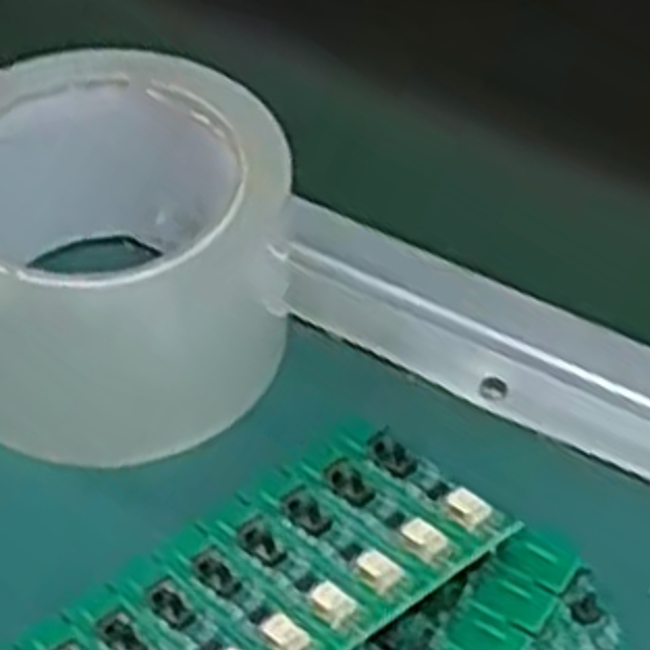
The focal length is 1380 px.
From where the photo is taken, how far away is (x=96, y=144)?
1.298ft

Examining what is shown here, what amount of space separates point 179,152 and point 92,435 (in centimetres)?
9.1

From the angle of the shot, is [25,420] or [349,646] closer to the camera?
[349,646]

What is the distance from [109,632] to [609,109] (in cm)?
26.2

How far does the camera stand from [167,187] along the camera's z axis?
0.41 metres

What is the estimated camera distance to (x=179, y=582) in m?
0.33

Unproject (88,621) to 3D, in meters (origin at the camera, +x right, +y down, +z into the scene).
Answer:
(-0.057, 0.072, 0.329)

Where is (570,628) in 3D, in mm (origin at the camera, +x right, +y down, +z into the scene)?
(60, 75, 345)

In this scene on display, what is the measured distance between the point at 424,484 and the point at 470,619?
37mm

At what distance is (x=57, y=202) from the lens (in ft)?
1.26

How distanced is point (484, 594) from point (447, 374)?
0.283ft

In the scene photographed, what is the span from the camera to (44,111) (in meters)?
0.39

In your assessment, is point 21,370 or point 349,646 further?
point 21,370

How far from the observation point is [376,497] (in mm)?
350

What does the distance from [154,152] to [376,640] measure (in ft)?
0.53

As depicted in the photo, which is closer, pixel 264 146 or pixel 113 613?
pixel 113 613

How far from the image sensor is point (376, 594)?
0.32 metres

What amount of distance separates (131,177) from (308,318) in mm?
66

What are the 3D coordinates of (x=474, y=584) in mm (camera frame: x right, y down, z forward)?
(36, 63, 341)

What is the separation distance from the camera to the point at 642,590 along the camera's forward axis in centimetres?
35.5

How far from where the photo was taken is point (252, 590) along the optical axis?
331 mm
